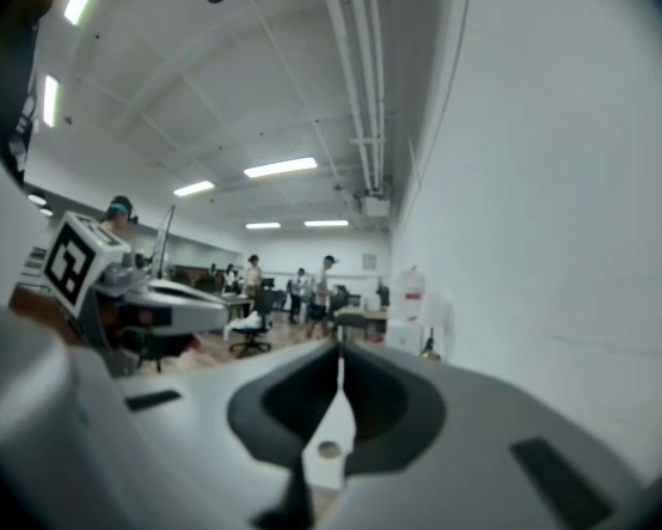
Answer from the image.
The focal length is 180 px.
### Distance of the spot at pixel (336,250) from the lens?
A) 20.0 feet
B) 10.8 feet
A)

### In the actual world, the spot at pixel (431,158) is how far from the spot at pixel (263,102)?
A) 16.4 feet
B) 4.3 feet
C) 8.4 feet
C)

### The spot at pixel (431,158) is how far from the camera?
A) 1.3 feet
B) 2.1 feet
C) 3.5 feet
C)

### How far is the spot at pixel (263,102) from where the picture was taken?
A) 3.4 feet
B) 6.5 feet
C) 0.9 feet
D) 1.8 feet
B)

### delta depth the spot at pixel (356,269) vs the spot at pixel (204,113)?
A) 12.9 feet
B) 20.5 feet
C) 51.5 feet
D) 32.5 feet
A)

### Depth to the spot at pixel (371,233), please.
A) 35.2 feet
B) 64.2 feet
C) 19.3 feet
C)

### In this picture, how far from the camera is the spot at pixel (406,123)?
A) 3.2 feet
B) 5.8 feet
B)

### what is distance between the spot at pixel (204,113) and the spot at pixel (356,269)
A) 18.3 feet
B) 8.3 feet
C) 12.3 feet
A)

